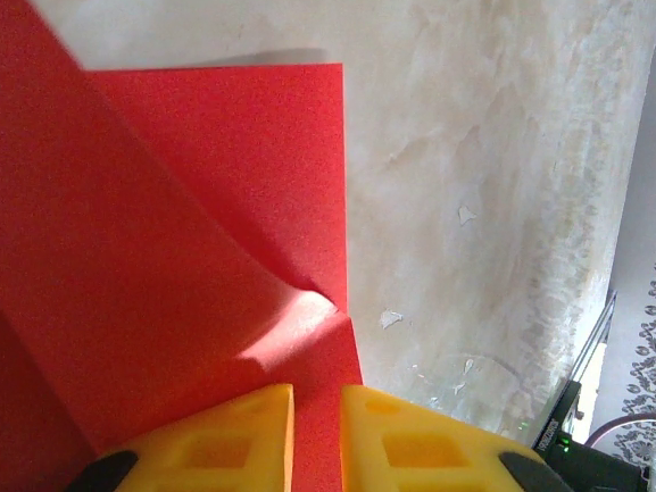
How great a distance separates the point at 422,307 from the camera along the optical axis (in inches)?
5.76

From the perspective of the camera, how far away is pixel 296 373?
9.5cm

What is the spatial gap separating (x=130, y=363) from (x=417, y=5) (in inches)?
4.07

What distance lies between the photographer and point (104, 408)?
0.212 ft

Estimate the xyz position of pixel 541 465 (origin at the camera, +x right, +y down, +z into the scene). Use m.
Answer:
(0.030, 0.031, 0.063)

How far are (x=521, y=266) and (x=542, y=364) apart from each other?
5.11 inches

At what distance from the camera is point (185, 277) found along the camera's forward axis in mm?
70

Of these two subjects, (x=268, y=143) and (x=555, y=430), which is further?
(x=555, y=430)

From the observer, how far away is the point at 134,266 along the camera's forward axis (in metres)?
0.06

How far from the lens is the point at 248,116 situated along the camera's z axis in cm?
7.5

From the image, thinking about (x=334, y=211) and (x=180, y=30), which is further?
(x=334, y=211)

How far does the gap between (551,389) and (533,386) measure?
7.6cm

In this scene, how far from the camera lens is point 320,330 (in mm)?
99

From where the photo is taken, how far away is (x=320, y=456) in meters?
0.11

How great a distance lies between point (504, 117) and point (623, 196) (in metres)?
0.41

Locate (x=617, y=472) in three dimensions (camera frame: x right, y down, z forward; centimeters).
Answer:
(22.1, 17.2, 34.6)

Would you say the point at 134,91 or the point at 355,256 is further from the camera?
the point at 355,256

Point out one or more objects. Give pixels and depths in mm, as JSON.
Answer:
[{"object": "red paper", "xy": [183, 250], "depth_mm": 69}]
